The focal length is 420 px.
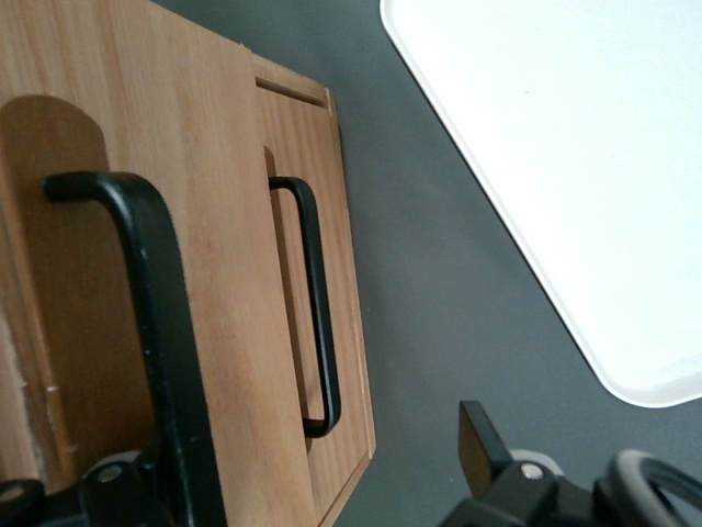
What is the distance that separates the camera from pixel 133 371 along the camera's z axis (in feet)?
0.47

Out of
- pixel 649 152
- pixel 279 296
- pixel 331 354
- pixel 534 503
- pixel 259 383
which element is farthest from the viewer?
pixel 649 152

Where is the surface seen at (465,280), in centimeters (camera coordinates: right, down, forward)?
(9.2, 1.4, 35.5)

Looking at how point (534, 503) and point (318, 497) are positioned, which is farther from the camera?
point (318, 497)

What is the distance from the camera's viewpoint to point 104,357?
137 millimetres

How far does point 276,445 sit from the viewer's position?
21.2 cm

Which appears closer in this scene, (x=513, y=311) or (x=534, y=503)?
(x=534, y=503)

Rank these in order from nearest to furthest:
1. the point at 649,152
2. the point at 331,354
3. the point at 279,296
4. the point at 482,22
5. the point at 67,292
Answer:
the point at 67,292 < the point at 279,296 < the point at 331,354 < the point at 649,152 < the point at 482,22

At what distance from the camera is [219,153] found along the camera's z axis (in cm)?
19.9

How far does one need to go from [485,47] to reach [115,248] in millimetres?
293

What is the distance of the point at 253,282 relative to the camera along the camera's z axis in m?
0.21

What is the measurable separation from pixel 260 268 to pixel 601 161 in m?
0.25

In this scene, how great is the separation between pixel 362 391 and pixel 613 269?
23.3 cm

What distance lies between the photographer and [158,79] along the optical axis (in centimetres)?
17.1

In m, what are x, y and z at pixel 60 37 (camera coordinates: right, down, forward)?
(-0.097, -0.074, 0.137)

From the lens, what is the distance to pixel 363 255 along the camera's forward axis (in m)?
0.39

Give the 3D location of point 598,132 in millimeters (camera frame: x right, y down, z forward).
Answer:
(171, -93, 297)

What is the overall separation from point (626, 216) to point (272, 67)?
270 mm

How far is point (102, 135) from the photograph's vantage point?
14.7cm

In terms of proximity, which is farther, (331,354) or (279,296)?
(331,354)

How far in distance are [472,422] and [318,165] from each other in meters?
0.25

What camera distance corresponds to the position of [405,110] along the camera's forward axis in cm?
34.8

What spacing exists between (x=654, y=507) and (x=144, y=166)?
0.18 metres
